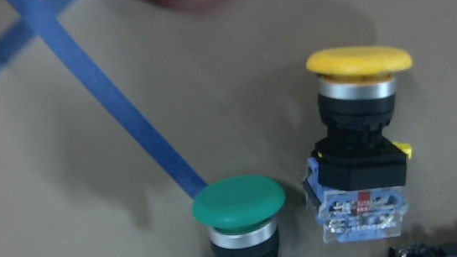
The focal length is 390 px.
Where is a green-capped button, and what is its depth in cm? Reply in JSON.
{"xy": [237, 202], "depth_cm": 15.0}
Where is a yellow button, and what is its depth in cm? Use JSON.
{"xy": [351, 60], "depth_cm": 13.4}
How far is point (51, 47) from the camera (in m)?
0.156
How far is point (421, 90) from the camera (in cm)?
17.3
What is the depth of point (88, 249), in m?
0.181
